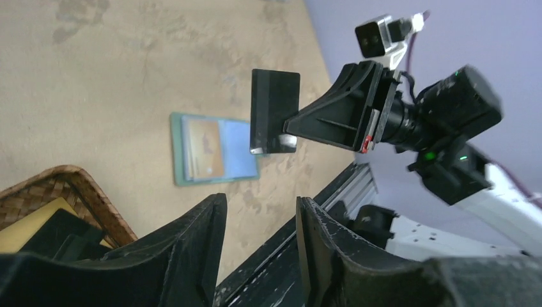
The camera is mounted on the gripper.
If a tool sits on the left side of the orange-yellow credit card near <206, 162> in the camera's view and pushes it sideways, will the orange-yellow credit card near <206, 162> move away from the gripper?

no

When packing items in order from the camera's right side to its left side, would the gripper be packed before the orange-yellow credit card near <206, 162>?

yes

